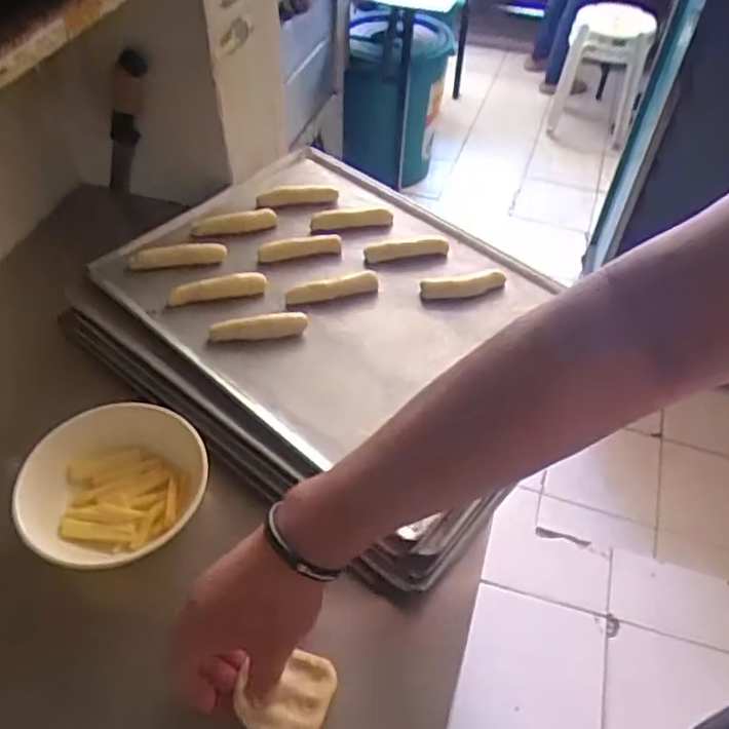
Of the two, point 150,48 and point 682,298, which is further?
point 150,48

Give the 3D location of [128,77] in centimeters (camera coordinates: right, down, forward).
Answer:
(-25.6, -31.2, 72.3)

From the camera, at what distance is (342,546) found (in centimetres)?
40.8

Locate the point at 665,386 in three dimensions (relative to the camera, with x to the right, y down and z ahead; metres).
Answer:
(0.166, 0.012, 0.366)

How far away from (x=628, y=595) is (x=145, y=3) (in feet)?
4.37

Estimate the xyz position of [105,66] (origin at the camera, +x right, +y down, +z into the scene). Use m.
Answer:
(-0.278, -0.320, 0.714)

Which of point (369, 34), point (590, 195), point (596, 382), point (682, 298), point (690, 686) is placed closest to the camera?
point (682, 298)

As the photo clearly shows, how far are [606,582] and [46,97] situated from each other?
130.2cm

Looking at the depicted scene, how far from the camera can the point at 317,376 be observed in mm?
606

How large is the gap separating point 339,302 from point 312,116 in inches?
55.90

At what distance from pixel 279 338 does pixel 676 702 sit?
1.11m

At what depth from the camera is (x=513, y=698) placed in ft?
4.05

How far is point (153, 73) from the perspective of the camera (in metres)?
0.72

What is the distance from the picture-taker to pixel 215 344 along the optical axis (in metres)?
0.63

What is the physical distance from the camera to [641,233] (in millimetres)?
1956

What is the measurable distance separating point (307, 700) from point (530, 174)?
2.42 m

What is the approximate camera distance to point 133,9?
64.1cm

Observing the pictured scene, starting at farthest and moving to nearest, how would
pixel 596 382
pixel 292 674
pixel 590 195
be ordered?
pixel 590 195
pixel 292 674
pixel 596 382

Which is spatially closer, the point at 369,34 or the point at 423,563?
the point at 423,563

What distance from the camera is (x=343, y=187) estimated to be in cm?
79.3

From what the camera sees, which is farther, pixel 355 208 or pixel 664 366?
pixel 355 208

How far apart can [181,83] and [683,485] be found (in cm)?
155.2

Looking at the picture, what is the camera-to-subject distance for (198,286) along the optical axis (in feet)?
2.14
